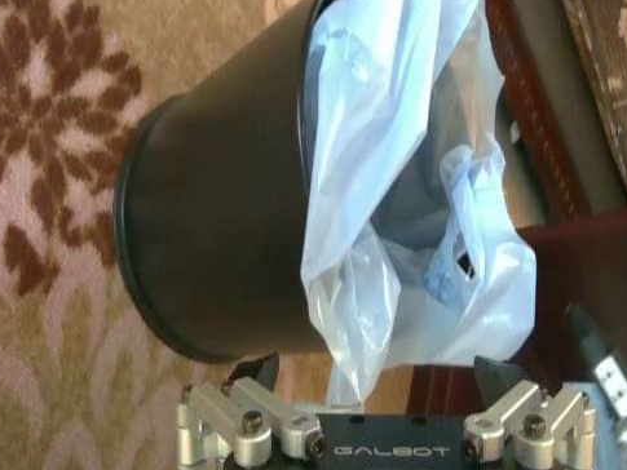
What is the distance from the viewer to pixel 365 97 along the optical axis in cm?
22.5

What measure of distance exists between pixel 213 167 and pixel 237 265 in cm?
5.5

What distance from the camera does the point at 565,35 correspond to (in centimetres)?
79.4

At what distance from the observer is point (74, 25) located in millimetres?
411

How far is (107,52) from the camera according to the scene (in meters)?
0.43

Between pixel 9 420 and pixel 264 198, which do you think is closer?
pixel 264 198

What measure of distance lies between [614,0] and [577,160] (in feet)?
1.34

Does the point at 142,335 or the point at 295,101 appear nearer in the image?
the point at 295,101

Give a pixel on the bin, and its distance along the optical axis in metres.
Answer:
(216,236), 0.317 metres

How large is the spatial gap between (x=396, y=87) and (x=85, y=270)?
0.31 meters

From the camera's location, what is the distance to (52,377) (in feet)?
1.21

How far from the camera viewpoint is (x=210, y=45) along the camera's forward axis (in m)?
0.51

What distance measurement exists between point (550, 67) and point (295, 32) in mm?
817

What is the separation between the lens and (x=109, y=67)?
429mm

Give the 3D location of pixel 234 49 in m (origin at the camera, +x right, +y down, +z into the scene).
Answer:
(-0.096, -0.172, 0.529)

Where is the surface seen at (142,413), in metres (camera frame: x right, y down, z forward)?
(-0.158, 0.126, 0.412)

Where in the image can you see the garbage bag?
(403, 173)

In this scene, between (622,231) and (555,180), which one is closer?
(622,231)

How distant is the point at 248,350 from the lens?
1.308 ft
